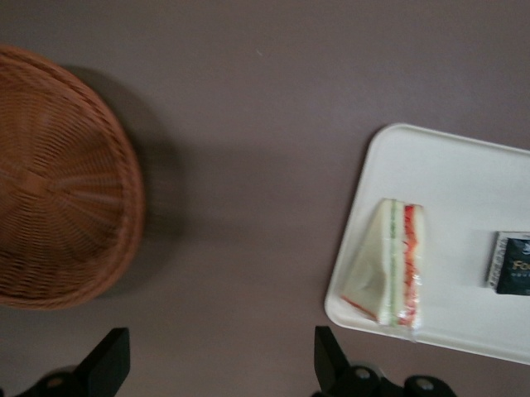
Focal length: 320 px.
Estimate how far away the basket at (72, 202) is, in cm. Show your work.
Physical span ~ 25.7 cm
Opposite edges: (72, 74), (72, 305)
Apparent span = 305 - 74 = 231 px
Distance from the camera = focal length * physical span / apparent span = 320 * 25.7 / 231 = 35.6 cm
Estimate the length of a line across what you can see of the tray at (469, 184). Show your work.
Physical span ~ 27.2 cm
Opposite edges: (425, 342), (466, 138)
Apparent span = sqrt((466 - 425)**2 + (342 - 138)**2) = 208 px
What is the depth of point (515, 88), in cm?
35.4
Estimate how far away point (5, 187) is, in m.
0.386
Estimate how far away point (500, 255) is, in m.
0.385
